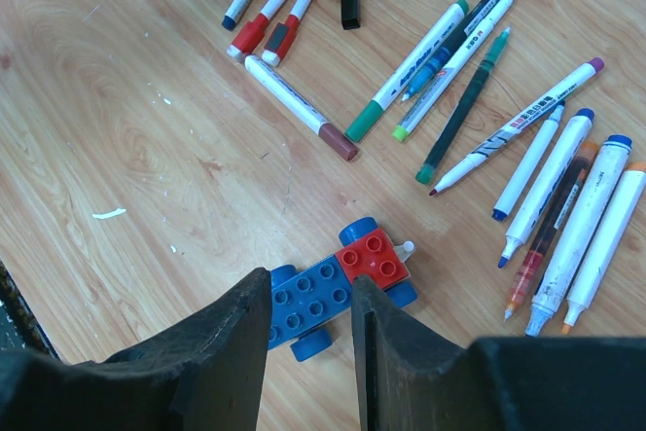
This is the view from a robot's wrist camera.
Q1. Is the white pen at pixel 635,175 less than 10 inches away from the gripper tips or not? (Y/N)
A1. Y

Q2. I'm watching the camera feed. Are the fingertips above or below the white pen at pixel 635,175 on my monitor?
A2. below

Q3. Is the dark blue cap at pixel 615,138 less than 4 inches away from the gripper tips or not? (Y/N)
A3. N

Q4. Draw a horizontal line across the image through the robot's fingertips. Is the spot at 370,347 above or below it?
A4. below

